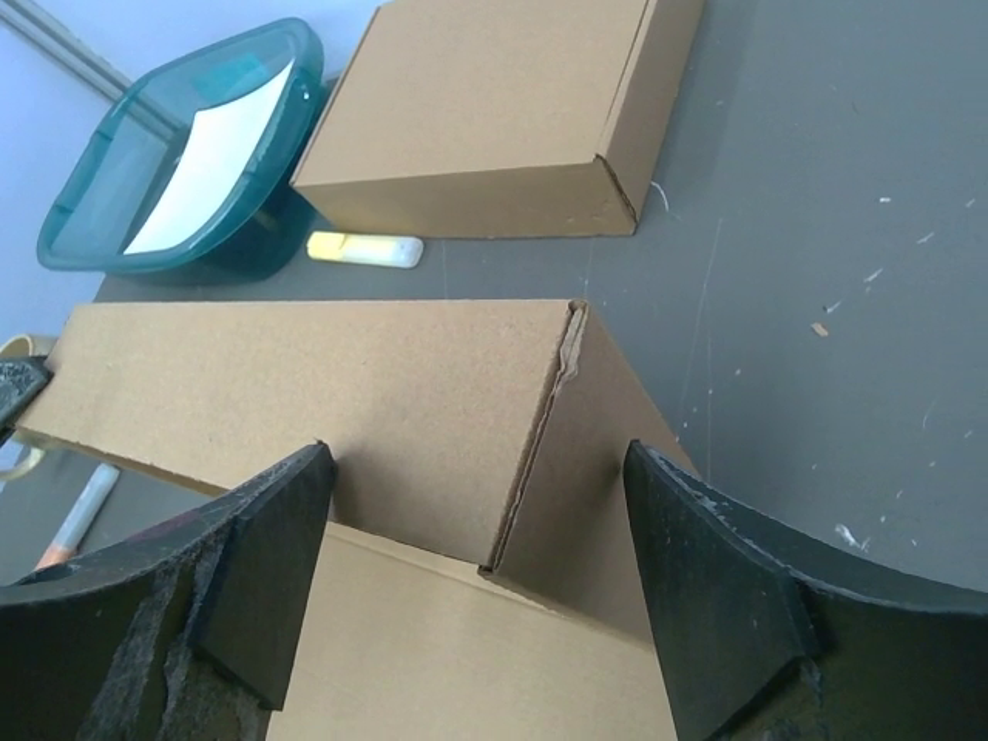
which way to nudge the arm for the box at x=510, y=116, left or right
a. right b. left

a

would 10 cm of forward travel leave the gripper short of the box at x=510, y=116
a. Yes b. No

a

Please say whether the yellow marker lies to the right of the robot's hand.
a. No b. Yes

a

How far ahead of the fingertips is the yellow marker, measured along the gripper's pointing direction?
a. 30.7 cm b. 47.1 cm

a

